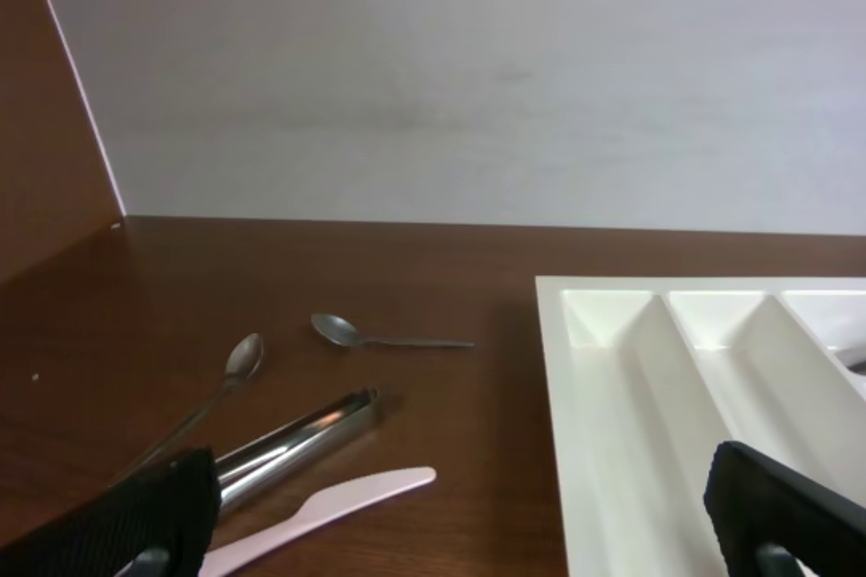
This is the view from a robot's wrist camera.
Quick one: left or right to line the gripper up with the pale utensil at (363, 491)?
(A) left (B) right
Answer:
A
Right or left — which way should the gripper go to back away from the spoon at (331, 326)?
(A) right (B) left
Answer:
A
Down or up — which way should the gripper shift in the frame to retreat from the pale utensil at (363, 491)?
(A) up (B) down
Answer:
A
